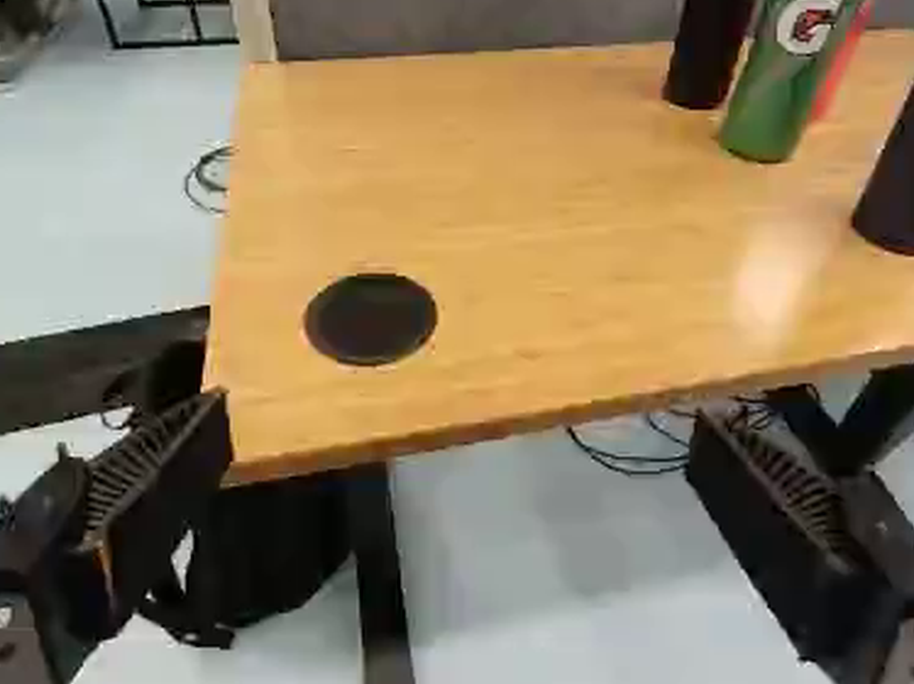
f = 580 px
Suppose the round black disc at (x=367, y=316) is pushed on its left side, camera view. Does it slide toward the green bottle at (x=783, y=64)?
yes
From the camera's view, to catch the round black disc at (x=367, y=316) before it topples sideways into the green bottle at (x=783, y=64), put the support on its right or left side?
right
